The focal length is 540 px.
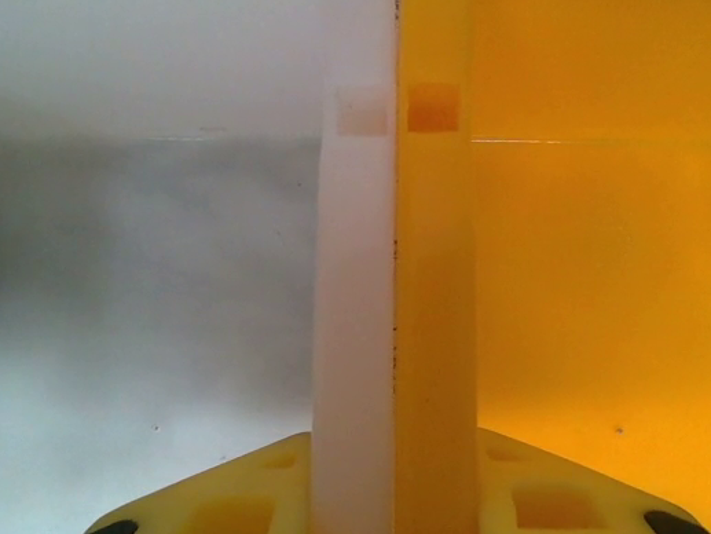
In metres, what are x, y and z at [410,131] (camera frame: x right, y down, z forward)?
(0.007, -0.018, 0.070)

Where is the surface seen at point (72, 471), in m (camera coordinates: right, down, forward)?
(-0.074, 0.053, 0.143)

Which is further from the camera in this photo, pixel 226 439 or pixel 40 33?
pixel 226 439

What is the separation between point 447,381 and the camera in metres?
0.07

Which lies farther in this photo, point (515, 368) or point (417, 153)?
point (515, 368)

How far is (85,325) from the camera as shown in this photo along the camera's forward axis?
0.482ft

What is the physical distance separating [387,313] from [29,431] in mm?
122

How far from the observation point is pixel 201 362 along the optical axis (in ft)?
0.48

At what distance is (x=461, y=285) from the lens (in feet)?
0.22

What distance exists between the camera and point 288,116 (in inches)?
5.50

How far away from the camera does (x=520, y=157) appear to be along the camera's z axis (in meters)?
0.14

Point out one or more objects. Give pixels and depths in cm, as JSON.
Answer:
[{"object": "orange container", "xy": [622, 286], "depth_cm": 13.7}, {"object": "white container", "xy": [142, 273], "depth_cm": 14.8}]

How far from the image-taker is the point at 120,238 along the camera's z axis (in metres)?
0.15

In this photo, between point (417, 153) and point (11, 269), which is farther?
point (11, 269)

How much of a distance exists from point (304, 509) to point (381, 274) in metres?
0.03

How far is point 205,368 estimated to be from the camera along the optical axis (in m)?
0.14

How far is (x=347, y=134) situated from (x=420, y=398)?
3.6cm

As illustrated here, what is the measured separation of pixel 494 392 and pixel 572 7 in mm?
89
